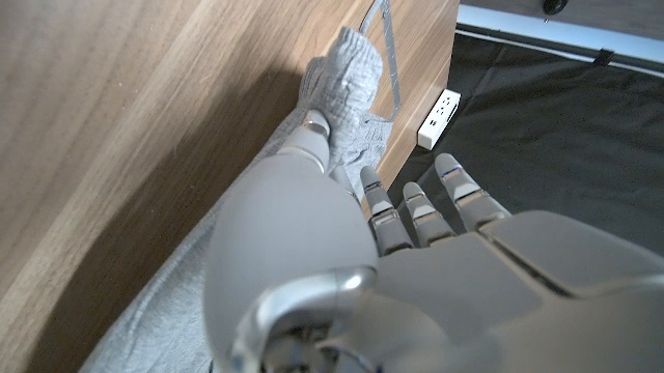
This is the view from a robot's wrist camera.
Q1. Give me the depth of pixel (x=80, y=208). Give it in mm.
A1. 150 mm

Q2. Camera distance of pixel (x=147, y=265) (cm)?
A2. 20.6 cm

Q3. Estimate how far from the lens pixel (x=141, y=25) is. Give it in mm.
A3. 132 mm

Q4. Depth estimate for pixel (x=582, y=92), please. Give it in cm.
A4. 54.9 cm

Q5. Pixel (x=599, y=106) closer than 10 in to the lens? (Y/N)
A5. N

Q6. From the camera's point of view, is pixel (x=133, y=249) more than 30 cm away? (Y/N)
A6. N

